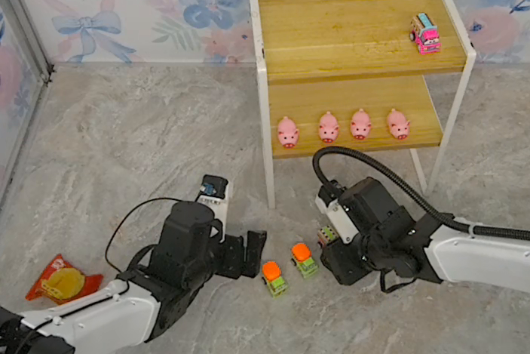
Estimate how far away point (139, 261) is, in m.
0.718
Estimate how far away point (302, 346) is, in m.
0.859
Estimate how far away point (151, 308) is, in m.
0.627
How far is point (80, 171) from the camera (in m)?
1.062
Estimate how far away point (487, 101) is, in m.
1.168
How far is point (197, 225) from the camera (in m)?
0.703
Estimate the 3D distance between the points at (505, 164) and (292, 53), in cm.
53.2
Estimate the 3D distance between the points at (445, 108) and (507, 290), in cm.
39.3
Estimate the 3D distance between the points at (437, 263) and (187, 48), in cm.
76.7
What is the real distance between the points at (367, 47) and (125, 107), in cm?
57.9
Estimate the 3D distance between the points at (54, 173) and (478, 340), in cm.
79.2
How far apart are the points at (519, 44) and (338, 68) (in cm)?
63.6
